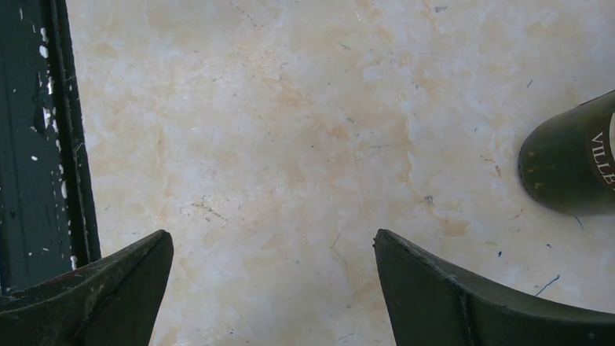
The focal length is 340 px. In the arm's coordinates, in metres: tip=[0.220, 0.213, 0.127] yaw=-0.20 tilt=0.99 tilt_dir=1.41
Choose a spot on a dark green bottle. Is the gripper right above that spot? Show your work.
Dark green bottle: pixel (565, 159)
Going straight down, the gripper lands at: (284, 236)
Gap right in the picture ≈ 0.171 m
Gap up in the picture ≈ 0.046 m
Picture right, in the arm's axes = (cos(yaw), sin(yaw)) = (cos(-0.20), sin(-0.20)) = (0.980, -0.199)
Picture up, in the arm's axes = (-sin(yaw), cos(yaw)) = (0.199, 0.980)
Move = gap right × picture right + gap up × picture up = 0.171 × (0.980, -0.199) + 0.046 × (0.199, 0.980) = (0.177, 0.011) m
Goal = tip + move = (0.220, 0.213) + (0.177, 0.011) = (0.397, 0.224) m
Length of the move = √(0.177² + 0.011²) = 0.177 m
Lined up (within 0.02 m)? 0.177 ≥ 0.02, so no
